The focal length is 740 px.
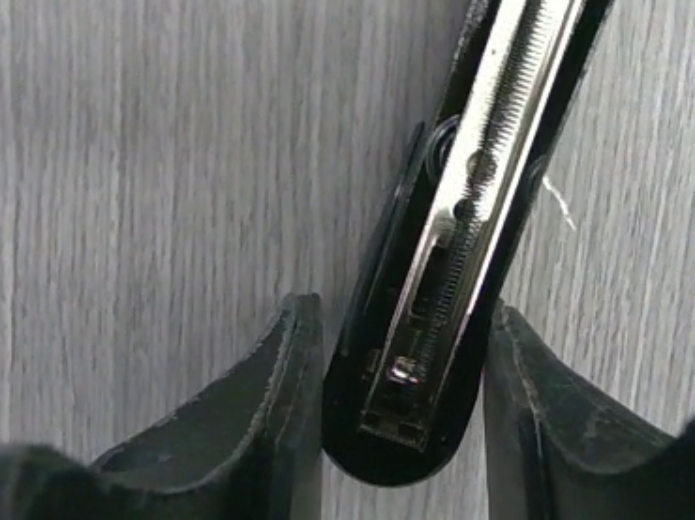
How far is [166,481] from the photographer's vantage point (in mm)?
66

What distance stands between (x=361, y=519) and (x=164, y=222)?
8.2 cm

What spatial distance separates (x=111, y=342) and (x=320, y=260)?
0.051 metres

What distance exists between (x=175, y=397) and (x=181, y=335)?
0.015m

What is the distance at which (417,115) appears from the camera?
0.153 metres

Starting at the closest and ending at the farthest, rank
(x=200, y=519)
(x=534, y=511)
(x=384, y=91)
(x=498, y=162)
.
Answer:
1. (x=200, y=519)
2. (x=534, y=511)
3. (x=498, y=162)
4. (x=384, y=91)

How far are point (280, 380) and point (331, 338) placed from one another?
0.063 meters

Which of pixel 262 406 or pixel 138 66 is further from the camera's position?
pixel 138 66

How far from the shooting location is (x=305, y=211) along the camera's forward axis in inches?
6.30

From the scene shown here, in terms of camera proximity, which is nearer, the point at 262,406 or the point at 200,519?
the point at 200,519

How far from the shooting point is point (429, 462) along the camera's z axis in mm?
132

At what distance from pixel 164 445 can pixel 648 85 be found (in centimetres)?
11.9

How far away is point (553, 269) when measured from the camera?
0.157 m

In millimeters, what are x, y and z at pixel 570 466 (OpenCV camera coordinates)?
(20, 19, 66)

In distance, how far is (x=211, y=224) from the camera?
163 mm

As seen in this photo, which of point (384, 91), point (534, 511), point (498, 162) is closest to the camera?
point (534, 511)

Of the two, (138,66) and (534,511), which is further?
(138,66)

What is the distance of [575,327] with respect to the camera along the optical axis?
0.159 meters

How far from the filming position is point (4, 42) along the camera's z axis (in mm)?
159

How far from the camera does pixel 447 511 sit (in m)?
0.172

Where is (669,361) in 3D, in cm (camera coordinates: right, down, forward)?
(7.2, 2.3, 15.9)

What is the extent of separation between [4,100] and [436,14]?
0.305 ft

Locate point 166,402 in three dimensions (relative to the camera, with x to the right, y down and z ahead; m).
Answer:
(-0.041, 0.032, 0.174)
